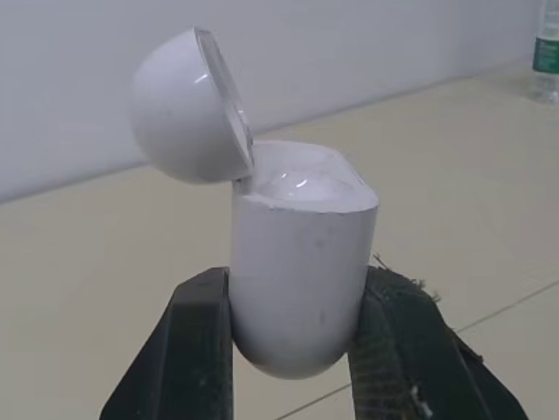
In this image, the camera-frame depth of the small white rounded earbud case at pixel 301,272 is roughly 0.077 meters.
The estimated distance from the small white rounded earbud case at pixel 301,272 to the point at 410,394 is 0.022 meters.
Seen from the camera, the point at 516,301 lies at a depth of 0.346 meters.
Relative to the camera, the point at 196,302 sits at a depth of 0.077 meters.
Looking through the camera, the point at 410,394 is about 0.064 meters away.
